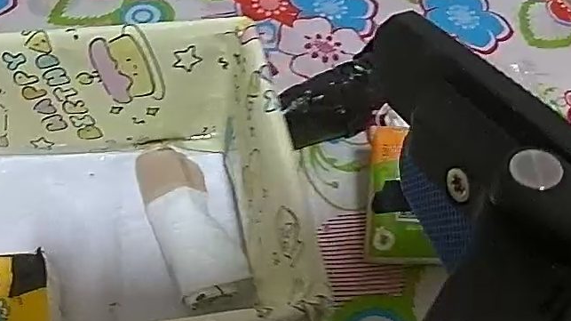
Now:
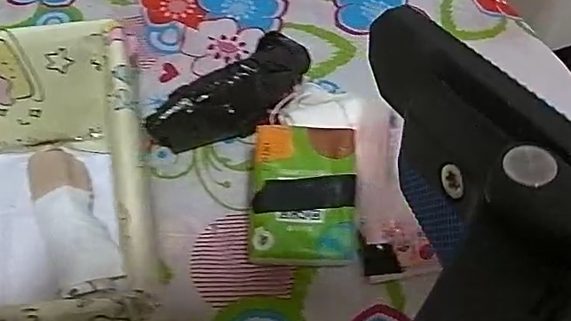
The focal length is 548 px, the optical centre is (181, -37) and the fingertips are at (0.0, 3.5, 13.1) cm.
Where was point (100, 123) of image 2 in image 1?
[217, 122]
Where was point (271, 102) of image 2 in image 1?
[377, 104]
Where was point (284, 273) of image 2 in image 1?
[397, 272]
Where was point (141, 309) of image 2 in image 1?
[320, 315]
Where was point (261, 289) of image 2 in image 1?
[374, 288]
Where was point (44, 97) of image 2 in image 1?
[165, 95]
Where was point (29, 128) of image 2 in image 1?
[143, 126]
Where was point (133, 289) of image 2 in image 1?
[314, 295]
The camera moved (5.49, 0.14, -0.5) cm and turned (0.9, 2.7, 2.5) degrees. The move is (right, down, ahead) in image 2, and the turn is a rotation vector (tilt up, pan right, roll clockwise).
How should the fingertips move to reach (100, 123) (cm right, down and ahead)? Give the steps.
Same point in image 1: (217, 122)
Lens distortion: small
Corrected for the turn = (217, 122) rotated by (-0.9, -2.7, -2.5) degrees = (198, 130)
Parallax in x = 198 - 100 = 98 px
Pixels from centre = 198 - 181 = 17 px
Depth = (focal length * move right - pixels from centre * move ahead) / parallax = (548 * 5.49 - 17 * (-0.5)) / 98 = (3008.52 - (-8.5)) / 98 = 3017.02 / 98 = 30.8 cm
Right of the camera: about -4.7 cm
Down from the camera: about 9.3 cm
From the fingertips = (right, down, depth) - fingertips = (-4.7, 9.3, 30.8) - (0.0, 3.5, 13.1) = (-4.7, 5.8, 17.7) cm
Would the fingertips close on that exact spot? no
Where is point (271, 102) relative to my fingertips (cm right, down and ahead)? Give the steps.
Same point in image 1: (377, 104)
Lens distortion: too large to triangulate
Depth by eye: about 32.2 cm
Right of the camera: about 5.5 cm
Down from the camera: about 8.4 cm
From the fingertips = (right, down, depth) - fingertips = (5.5, 8.4, 32.2) - (0.0, 3.5, 13.1) = (5.5, 4.9, 19.1) cm
Would the fingertips close on that exact spot? no
